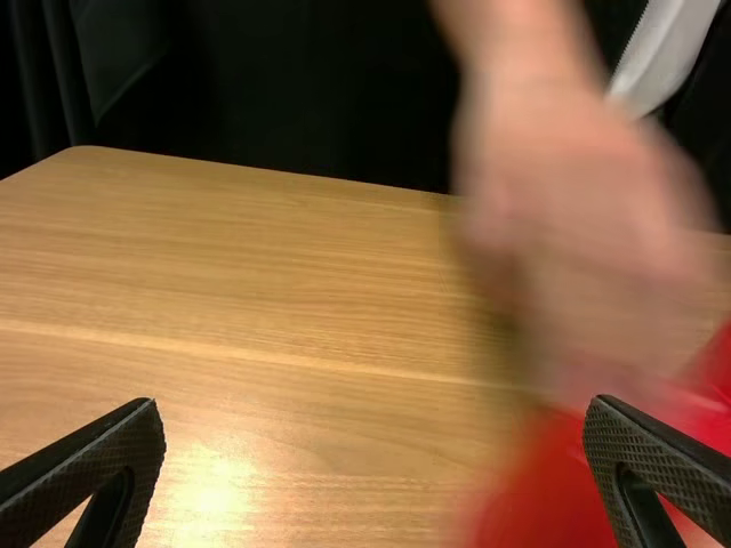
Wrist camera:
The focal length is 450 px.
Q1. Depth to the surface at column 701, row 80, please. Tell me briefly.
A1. Around 56.2cm.

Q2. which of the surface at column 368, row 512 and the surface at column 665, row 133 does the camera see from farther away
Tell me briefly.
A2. Probably the surface at column 665, row 133.

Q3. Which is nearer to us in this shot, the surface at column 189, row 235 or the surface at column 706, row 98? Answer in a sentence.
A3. It looks like the surface at column 189, row 235 is nearer.

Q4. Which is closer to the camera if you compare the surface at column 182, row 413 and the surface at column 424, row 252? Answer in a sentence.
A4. The surface at column 182, row 413 is nearer the lens.

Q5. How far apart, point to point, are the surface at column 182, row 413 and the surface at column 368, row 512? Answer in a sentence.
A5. I get 12.3cm.

